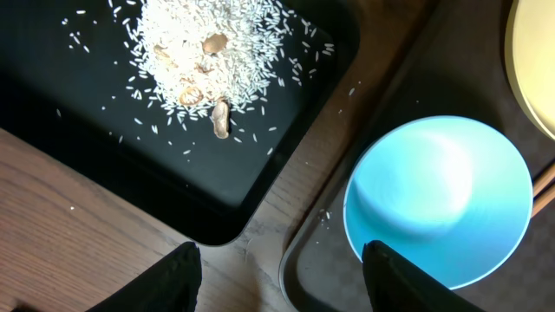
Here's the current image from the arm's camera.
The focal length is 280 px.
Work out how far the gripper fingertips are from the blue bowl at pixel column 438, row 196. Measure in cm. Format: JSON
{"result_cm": 18.2}
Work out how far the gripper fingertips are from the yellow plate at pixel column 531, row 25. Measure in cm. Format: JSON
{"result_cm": 23.7}
